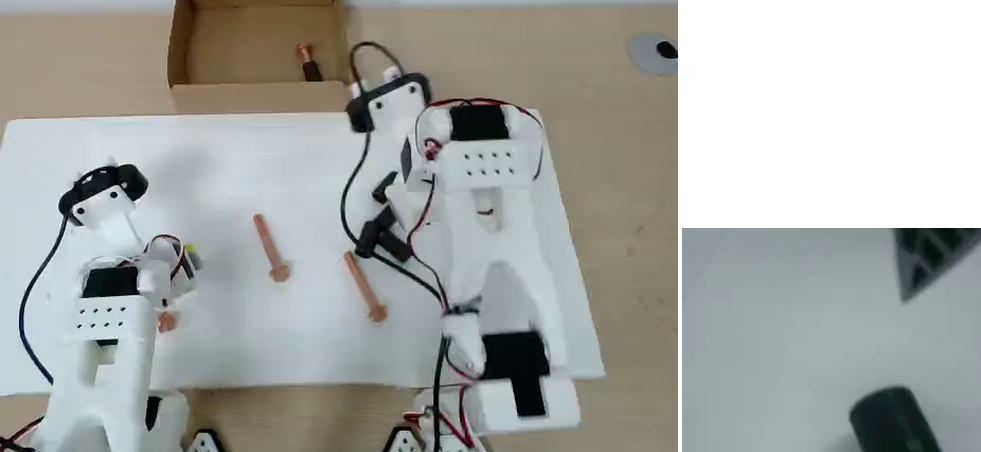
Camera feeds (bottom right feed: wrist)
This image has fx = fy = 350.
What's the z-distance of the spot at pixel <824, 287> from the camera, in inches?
About 7.4 in
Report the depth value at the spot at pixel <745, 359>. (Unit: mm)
About 205 mm
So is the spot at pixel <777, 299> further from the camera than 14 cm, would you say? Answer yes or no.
Yes
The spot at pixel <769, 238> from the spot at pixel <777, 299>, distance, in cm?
About 3.1 cm
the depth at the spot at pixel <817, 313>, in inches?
About 7.6 in
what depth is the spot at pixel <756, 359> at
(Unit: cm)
About 20.5 cm
